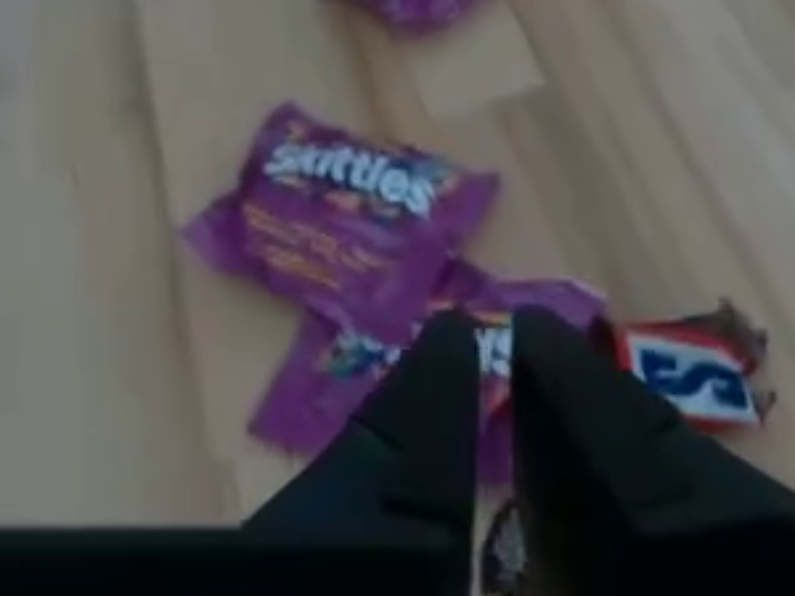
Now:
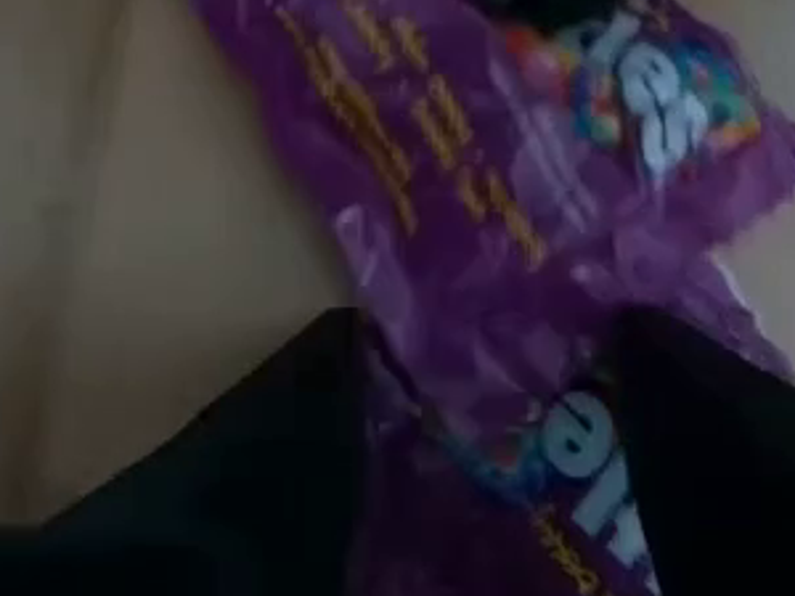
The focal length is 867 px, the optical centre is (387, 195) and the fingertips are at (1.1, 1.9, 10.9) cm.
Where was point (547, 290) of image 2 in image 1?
[410, 282]
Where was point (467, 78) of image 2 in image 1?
[324, 225]
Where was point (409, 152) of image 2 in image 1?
[321, 262]
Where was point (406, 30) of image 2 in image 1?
[295, 224]
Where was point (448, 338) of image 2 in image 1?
[389, 321]
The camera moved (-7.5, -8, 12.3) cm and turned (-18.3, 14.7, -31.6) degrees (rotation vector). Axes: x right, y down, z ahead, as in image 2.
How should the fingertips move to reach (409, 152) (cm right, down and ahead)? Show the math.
Match in image 1: (321, 262)
Lens distortion: small
With the camera's turn undone = (321, 262) rotated by (18.3, -14.7, 31.6) degrees = (143, -125)
Shift in y = -125 − 152 = -277 px
Pixels from centre = -125 − 195 = -320 px
Depth = (focal length × move down − pixels from centre × move ahead) / shift = (867 × (-8) − (-320) × 12.3) / (-277) = (-6936 − (-3936)) / (-277) = -3000 / (-277) = 10.8 cm
Right of the camera = (x − centre x) × depth / focal length = (409 − 387) × 10.8 / 867 = 0.3 cm
Down from the camera = (y − centre y) × depth / focal length = (152 − 195) × 10.8 / 867 = -0.5 cm
From the fingertips = (right, down, depth) − fingertips = (0.3, -0.5, 10.8) − (1.1, 1.9, 10.9) = (-0.8, -2.4, -0.1) cm
Between the fingers? no
